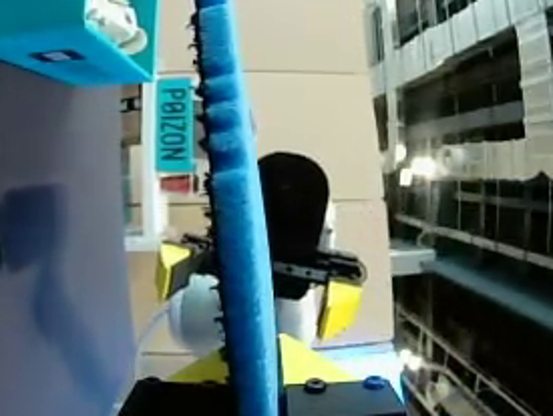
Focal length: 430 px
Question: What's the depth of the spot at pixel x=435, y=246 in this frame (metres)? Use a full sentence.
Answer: In this image, the depth of the spot at pixel x=435, y=246 is roughly 7.569m.

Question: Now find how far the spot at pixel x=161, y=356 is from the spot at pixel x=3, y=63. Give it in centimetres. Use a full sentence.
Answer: The real-world distance between the spot at pixel x=3, y=63 and the spot at pixel x=161, y=356 is approximately 202.7cm.

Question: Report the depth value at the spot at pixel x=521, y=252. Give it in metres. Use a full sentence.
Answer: In camera coordinates, the spot at pixel x=521, y=252 has a depth of 5.574m.

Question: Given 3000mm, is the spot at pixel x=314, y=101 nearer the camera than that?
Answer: Yes.

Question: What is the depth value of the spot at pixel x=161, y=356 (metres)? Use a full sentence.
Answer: Along the camera's viewing axis, the spot at pixel x=161, y=356 is 2.144m out.

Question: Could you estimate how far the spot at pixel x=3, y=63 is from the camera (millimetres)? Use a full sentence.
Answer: Measured from the camera, the spot at pixel x=3, y=63 is 391mm away.

